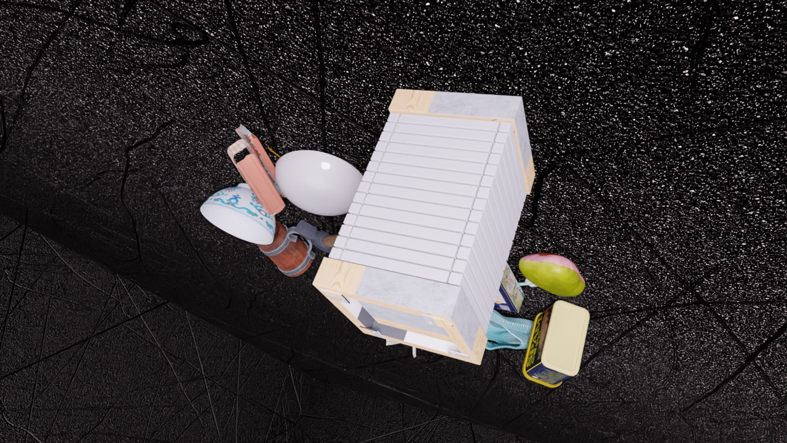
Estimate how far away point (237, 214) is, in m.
1.027
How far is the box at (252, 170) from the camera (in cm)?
90.6
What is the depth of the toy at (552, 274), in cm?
87.4
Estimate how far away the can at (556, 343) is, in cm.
103.6
